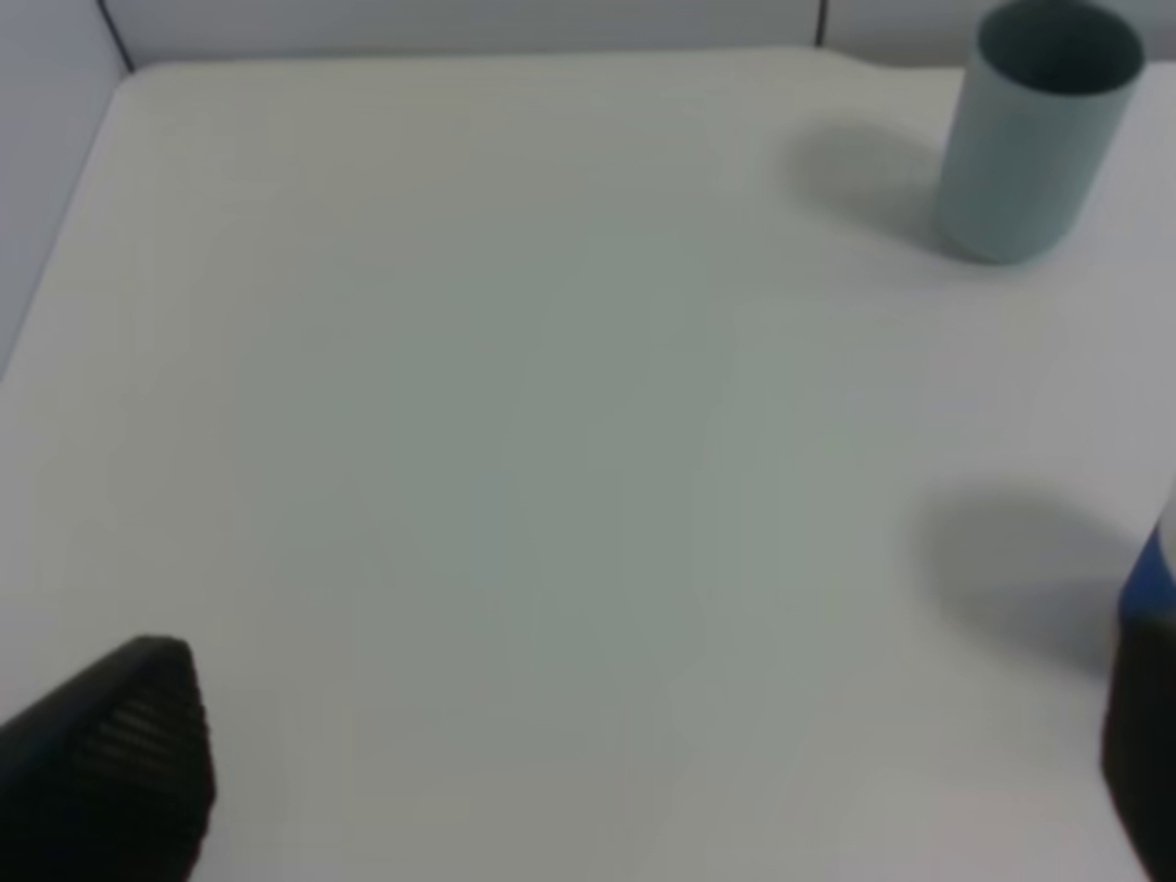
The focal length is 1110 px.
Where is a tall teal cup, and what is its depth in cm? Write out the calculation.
Position in the image: (1037, 127)
Endpoints: (958, 103), (1104, 157)
Apparent size = sqrt((1104 - 958)^2 + (157 - 103)^2) = 156 px
Actual size ≈ 6.6 cm
Distance = focal length * actual size / apparent size = 1110 * 6.6 / 156 = 47.0 cm
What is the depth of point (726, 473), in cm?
45.6
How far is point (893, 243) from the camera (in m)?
0.536
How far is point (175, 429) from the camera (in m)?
0.483
